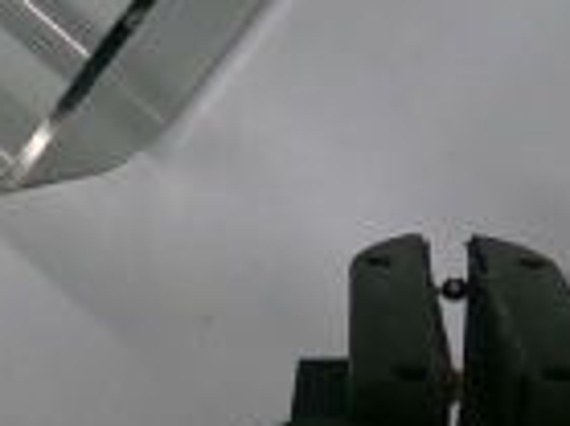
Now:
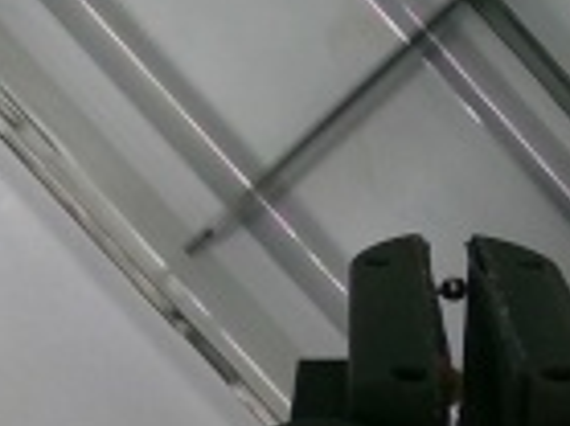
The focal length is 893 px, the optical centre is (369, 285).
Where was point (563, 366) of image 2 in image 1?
on the gripper
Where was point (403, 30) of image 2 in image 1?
out of view
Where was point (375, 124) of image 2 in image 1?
out of view
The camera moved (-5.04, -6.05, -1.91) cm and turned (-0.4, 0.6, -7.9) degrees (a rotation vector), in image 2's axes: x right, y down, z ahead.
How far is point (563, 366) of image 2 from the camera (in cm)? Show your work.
Match in image 1: it moves with the camera, so can't triangulate
Estimated depth ~ 7.8 cm
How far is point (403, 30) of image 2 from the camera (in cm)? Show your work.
Match in image 1: out of view, so can't triangulate
Estimated depth ~ 15.0 cm
